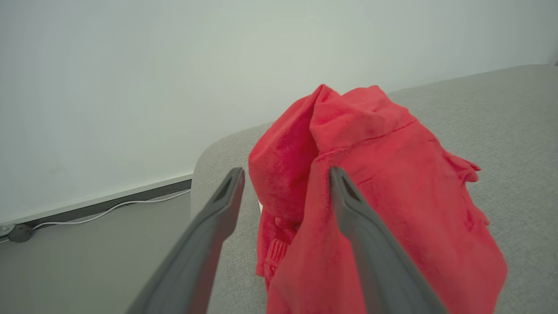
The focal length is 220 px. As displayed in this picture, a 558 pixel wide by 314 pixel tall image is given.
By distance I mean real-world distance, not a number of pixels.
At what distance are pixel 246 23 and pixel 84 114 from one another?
1.577ft

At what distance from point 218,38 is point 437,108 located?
1.643 ft

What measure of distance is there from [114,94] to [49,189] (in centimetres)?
40.4

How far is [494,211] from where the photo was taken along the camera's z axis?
205mm

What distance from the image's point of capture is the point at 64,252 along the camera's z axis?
61.2cm

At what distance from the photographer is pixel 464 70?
79.8cm

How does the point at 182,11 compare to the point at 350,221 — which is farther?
the point at 182,11

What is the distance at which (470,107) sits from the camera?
1.139ft

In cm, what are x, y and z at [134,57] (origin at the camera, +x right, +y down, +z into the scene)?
(-34.4, -23.6, 49.9)

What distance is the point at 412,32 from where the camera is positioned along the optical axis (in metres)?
0.654

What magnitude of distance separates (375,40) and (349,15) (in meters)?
0.122

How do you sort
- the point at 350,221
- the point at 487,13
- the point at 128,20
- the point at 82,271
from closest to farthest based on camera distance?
the point at 350,221, the point at 128,20, the point at 82,271, the point at 487,13

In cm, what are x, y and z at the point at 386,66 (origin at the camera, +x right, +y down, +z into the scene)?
(36.0, -29.9, 70.5)

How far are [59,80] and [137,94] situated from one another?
168 mm

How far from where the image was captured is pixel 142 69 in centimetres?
51.9

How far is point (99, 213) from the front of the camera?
716 mm

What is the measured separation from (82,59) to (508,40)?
54.48 inches

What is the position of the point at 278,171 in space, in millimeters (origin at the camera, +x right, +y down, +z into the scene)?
(0, 9, 131)

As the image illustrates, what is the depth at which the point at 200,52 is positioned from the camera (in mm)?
534

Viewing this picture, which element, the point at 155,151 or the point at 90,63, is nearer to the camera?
the point at 90,63

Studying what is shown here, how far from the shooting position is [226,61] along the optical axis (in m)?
0.562

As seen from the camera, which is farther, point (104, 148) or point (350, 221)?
point (104, 148)

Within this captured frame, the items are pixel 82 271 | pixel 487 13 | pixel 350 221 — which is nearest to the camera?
pixel 350 221
